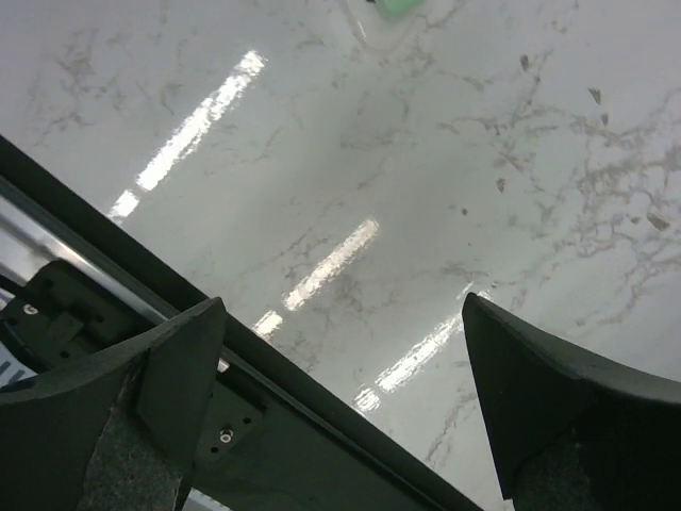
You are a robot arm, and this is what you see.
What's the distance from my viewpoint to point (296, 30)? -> 26.0 centimeters.
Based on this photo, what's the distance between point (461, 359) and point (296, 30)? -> 28.7 centimeters.
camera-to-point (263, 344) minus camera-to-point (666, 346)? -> -5.8 centimeters.
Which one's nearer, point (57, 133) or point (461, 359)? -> Point (57, 133).
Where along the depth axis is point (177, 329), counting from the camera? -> 11.2 centimeters.
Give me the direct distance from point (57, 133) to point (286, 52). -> 15.4 centimeters.
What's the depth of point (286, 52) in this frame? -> 26.4 centimeters.
